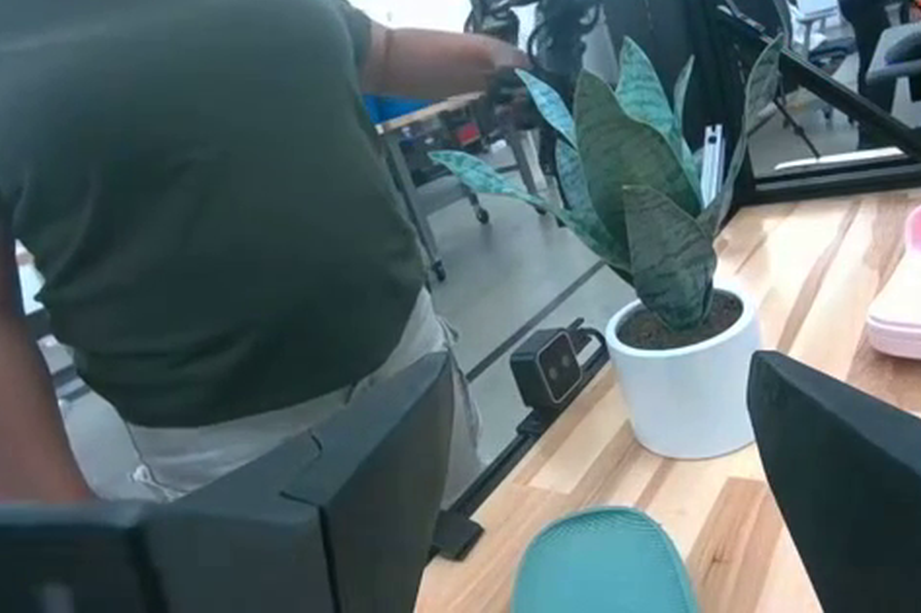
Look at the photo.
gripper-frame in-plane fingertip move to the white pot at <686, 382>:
right: 7.0 cm, down: 13.3 cm
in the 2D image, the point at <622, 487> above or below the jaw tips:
below
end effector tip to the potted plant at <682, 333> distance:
28.9 cm
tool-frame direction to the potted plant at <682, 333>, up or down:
down
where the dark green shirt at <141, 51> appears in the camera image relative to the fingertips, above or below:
above
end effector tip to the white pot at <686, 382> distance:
26.5 cm
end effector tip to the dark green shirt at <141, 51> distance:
43.9 cm
